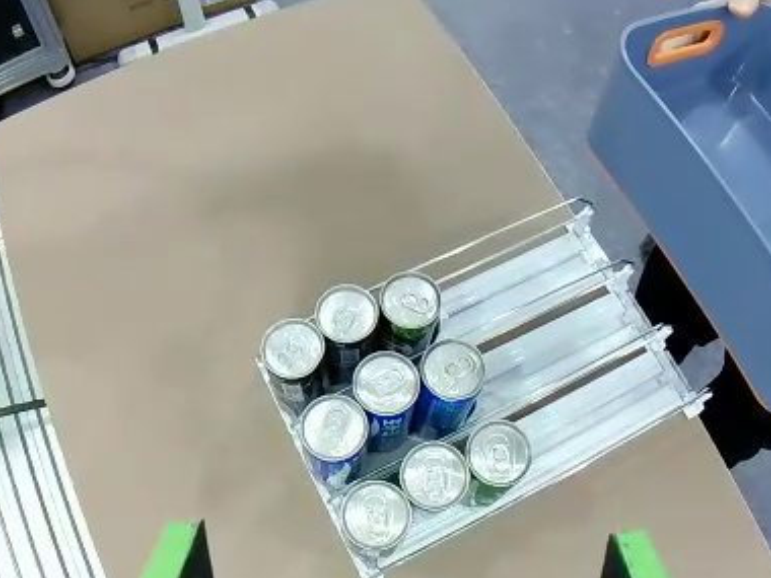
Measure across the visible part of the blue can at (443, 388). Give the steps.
Actual span: about 4.2 cm
Opposite edges: (423, 386), (478, 393)
Apparent span = sqrt((478 - 423)^2 + (393 - 386)^2) = 55 px
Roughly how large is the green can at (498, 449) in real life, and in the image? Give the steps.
Actual span: about 5.6 cm
Opposite edges: (496, 423), (502, 495)
Apparent span = sqrt((502 - 496)^2 + (495 - 423)^2) = 72 px
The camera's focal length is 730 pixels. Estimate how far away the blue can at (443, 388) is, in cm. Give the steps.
Depth = focal length * actual span / apparent span = 730 * 4.2 / 55 = 55.7 cm
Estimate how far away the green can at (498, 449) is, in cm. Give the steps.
Depth = focal length * actual span / apparent span = 730 * 5.6 / 72 = 56.8 cm
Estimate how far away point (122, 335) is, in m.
0.714
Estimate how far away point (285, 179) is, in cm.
78.4
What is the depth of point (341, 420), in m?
0.543
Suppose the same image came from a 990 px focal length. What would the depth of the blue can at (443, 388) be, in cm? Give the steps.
Depth = focal length * actual span / apparent span = 990 * 4.2 / 55 = 75.6 cm
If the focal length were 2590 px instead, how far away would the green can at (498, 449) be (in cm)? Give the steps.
Depth = focal length * actual span / apparent span = 2590 * 5.6 / 72 = 201.4 cm
